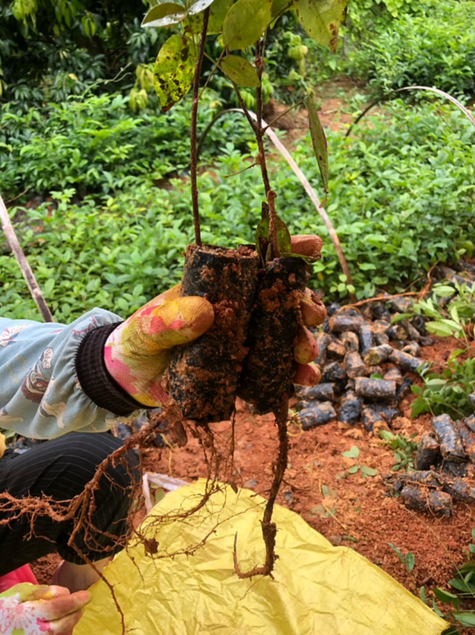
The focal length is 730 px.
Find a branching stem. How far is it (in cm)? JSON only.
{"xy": [193, 127], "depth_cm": 43.9}
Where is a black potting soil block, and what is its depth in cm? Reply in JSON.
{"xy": [224, 338], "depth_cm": 45.2}
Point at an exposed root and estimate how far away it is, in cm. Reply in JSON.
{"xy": [271, 502], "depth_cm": 51.9}
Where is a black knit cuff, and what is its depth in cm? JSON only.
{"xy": [101, 374], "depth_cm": 48.3}
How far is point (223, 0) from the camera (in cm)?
44.6
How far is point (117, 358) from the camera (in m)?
0.481
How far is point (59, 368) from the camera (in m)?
0.488
